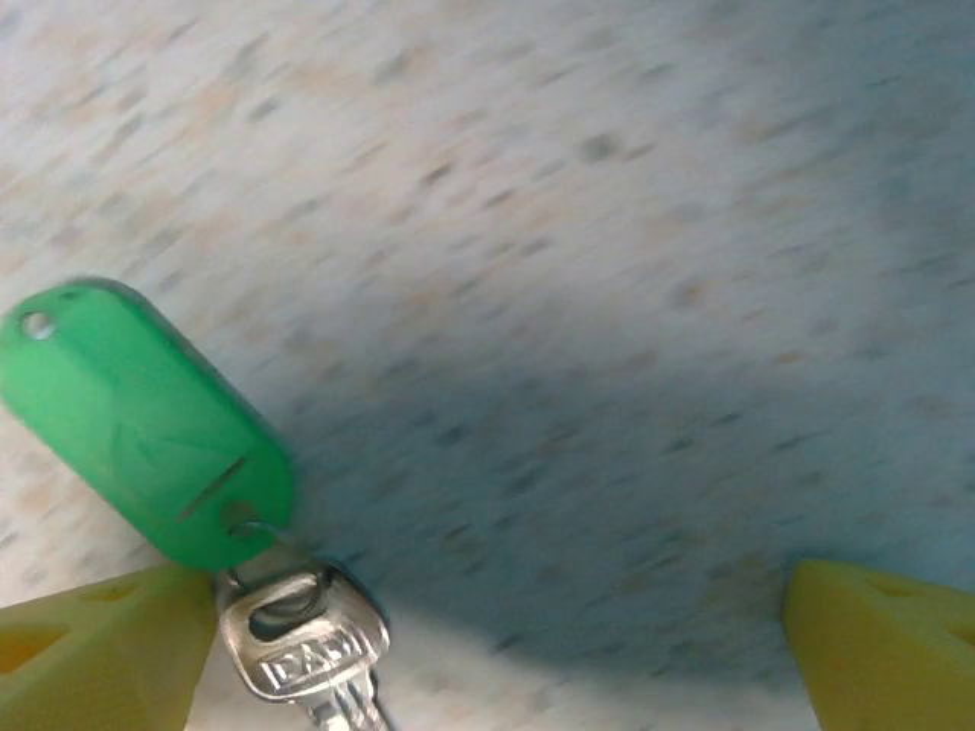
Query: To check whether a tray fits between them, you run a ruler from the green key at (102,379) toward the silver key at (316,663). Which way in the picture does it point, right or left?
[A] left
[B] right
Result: B
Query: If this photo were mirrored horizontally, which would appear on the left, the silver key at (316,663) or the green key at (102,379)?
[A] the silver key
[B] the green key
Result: A
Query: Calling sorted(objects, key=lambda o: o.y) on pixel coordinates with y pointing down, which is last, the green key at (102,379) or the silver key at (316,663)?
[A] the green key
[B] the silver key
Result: B
